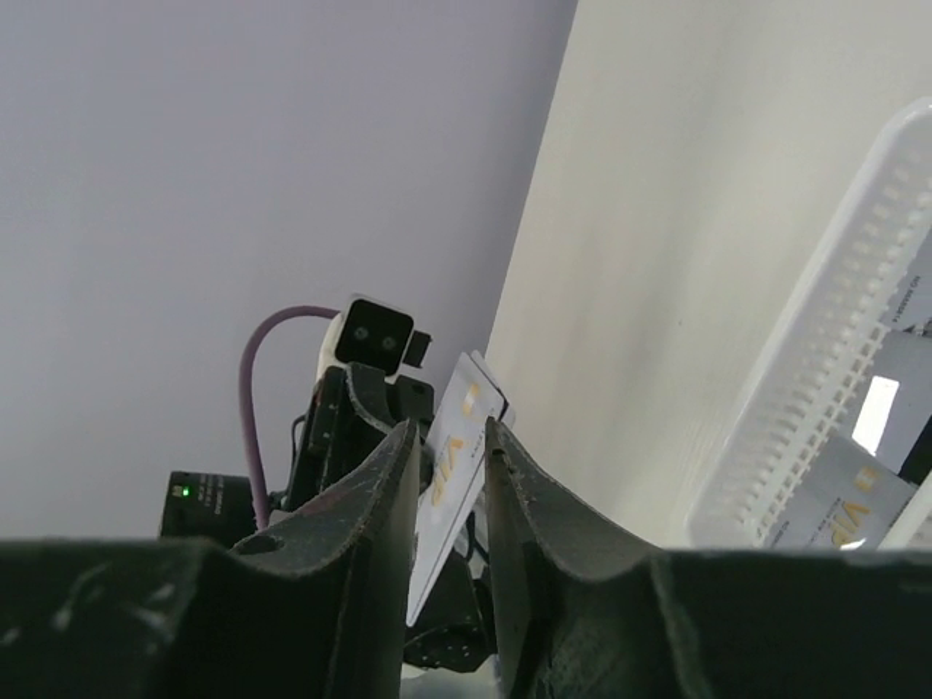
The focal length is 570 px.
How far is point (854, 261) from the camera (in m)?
0.310
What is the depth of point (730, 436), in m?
0.334
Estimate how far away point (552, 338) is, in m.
0.586
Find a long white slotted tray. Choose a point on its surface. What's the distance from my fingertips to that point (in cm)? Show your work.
Where the fingertips would meet: pixel (451, 432), depth ≈ 14.9 cm
Long white slotted tray: pixel (817, 356), depth ≈ 32.4 cm
Forward = object depth − fingertip depth = 32.4 − 14.9 = 17.5 cm
Right of the fingertips ≈ 20.5 cm
Down from the fingertips ≈ -1.9 cm
Straight-line distance = √(forward² + right² + down²) = √(17.5² + 20.5² + (-1.9)²) = 27.0 cm
